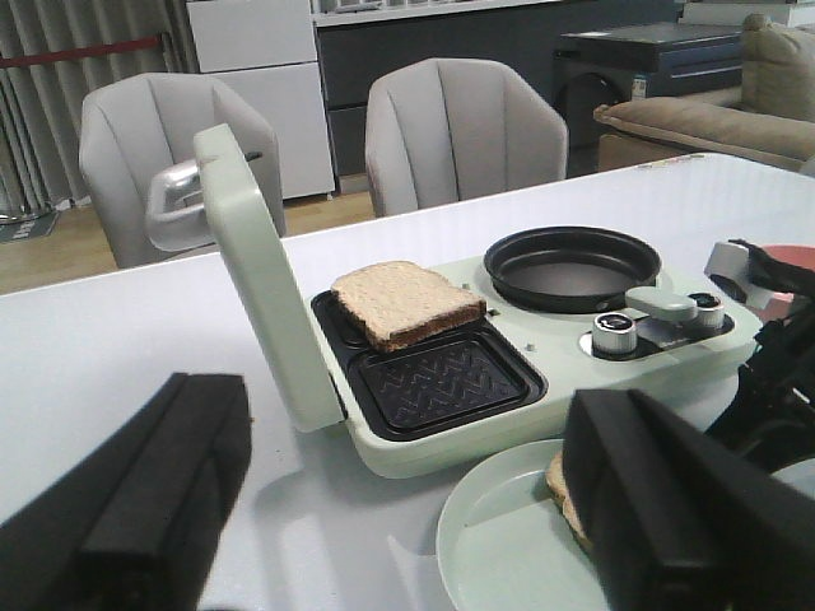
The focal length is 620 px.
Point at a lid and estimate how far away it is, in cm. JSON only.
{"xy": [238, 217], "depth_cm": 32.6}
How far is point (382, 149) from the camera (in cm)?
135.9
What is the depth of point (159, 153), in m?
1.638
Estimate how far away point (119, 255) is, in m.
1.566
